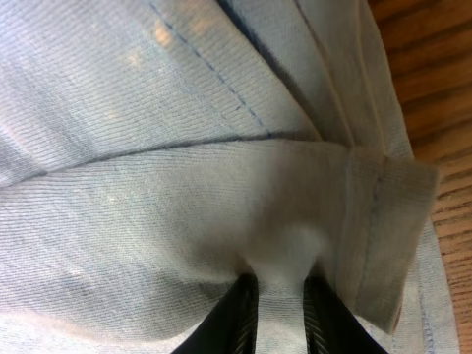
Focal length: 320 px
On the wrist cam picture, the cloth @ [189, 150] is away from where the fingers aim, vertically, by 0.045 metres up.
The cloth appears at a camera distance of 0.075 metres.
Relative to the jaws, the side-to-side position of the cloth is 0.021 metres left.
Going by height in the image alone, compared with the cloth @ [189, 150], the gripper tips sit lower.
